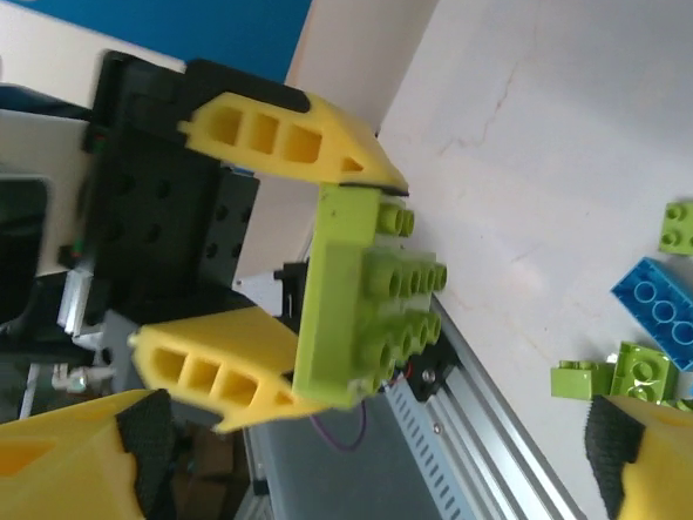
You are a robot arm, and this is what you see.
Suppose the picture is rotated 360 degrees. Which side of the gripper would the light blue lego seen at (671, 312) then be on, right or left?
Answer: right
With x set to the light blue lego seen at (671, 312)'s center column, would img[:, x:] contain the lime green brick seen at (350, 329)'s center?
Answer: no
